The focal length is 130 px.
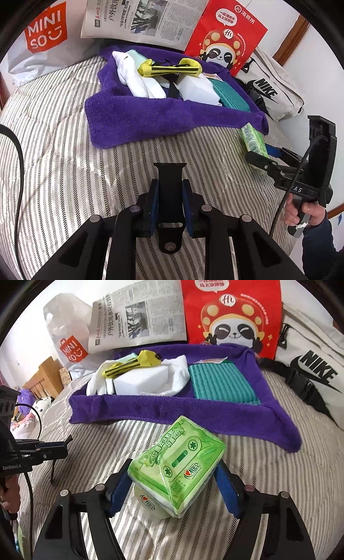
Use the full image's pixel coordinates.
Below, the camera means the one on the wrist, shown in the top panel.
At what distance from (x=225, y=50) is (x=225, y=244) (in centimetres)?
44.0

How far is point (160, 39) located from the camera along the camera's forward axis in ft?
0.760

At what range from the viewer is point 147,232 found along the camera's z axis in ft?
0.206

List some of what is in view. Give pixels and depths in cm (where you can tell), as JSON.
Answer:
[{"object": "newspaper", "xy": [139, 19]}, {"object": "yellow strap", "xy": [169, 70], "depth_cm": 17.1}, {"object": "Miniso bag", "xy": [41, 41]}, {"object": "striped bedspread", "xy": [64, 161], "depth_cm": 10.8}, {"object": "pack", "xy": [254, 138], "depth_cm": 18.5}, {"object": "white foam block", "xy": [197, 88], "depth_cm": 17.8}]

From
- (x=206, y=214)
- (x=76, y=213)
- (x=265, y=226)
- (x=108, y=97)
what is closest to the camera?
(x=206, y=214)

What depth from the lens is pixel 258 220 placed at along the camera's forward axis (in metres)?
0.151

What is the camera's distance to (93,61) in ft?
0.687

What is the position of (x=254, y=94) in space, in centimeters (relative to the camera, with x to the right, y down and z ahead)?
(29.3, -19.3, 36.3)

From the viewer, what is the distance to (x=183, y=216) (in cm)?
10.1

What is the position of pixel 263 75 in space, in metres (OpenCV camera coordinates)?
(0.333, -0.263, 0.330)

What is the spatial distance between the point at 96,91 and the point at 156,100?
0.109 metres

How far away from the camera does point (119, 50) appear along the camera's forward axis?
199mm

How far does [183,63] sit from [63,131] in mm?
215

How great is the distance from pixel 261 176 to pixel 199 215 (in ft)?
0.663

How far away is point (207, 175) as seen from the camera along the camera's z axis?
0.531 ft

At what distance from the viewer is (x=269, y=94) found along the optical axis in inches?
13.78

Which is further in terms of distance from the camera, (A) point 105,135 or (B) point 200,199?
(A) point 105,135

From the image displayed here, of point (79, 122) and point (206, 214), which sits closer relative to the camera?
point (206, 214)
